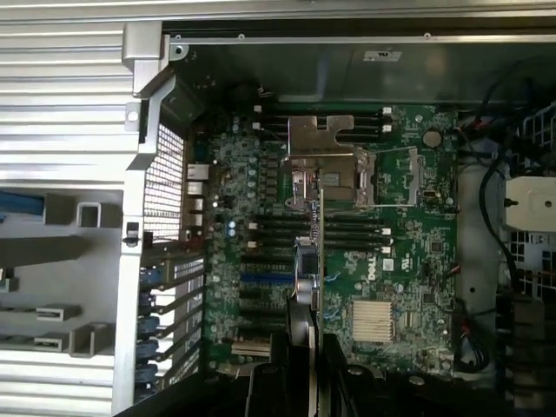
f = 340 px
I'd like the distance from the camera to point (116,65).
0.452 m.
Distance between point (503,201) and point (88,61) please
0.533 m.
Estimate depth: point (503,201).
0.341 m.
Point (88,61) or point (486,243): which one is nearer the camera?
Point (486,243).
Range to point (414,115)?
0.394 m.
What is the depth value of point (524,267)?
0.346 m.
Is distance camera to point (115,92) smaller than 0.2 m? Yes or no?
No.
